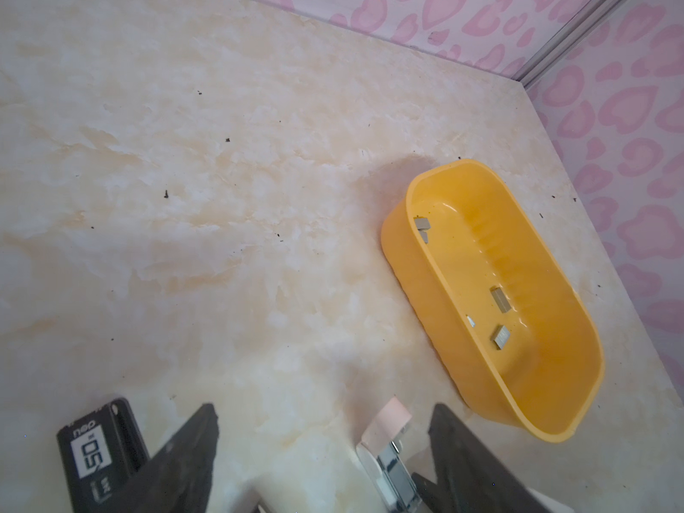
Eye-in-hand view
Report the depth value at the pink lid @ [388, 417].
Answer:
About 210 millimetres.
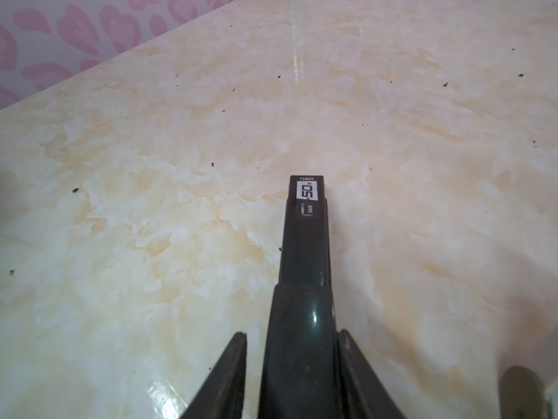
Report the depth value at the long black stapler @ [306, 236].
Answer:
About 126 millimetres.
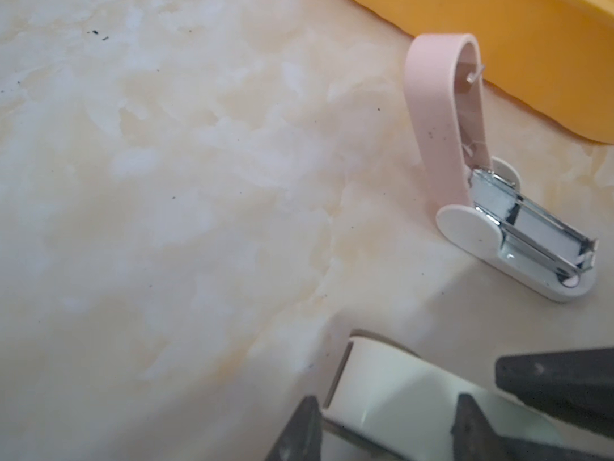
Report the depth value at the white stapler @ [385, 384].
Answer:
About 103 millimetres.
